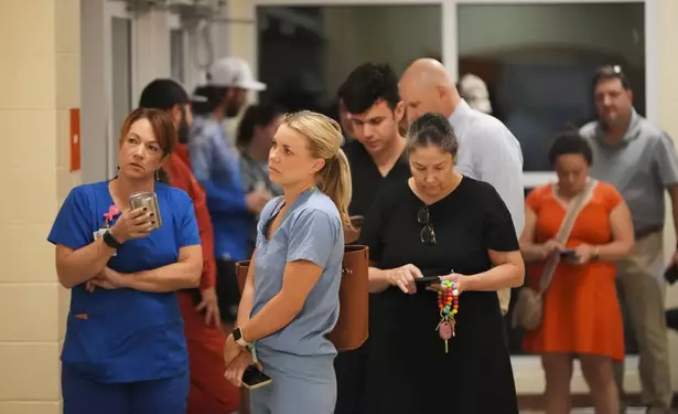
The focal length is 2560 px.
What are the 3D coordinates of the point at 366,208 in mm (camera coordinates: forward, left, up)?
(7944, -86, -3)

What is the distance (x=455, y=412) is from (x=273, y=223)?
1158mm

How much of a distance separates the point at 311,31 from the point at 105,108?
4.12 m

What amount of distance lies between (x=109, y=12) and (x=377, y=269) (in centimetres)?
318

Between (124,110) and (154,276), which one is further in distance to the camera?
(124,110)

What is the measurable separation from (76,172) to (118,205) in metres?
1.45

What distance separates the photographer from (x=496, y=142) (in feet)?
25.7

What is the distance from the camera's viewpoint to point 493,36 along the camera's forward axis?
13.4 m

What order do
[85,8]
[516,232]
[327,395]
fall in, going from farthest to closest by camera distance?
[85,8], [516,232], [327,395]

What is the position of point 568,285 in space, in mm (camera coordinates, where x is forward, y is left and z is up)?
(10289, -922, -315)

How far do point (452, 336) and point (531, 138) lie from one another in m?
6.42

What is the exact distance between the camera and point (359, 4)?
531 inches

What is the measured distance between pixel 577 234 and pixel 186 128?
1.70 meters

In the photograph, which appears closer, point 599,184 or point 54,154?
point 54,154

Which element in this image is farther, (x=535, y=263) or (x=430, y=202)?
(x=535, y=263)

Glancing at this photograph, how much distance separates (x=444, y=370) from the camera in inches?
281

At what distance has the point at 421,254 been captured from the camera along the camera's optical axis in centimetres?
704

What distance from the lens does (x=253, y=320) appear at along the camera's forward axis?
19.8 ft

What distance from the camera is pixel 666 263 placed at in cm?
1272

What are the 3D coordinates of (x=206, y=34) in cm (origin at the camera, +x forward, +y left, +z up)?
(1300, 67, 87)

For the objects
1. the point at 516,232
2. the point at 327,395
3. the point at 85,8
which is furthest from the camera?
the point at 85,8

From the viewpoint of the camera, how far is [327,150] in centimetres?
617

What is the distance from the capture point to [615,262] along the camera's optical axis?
11362 millimetres
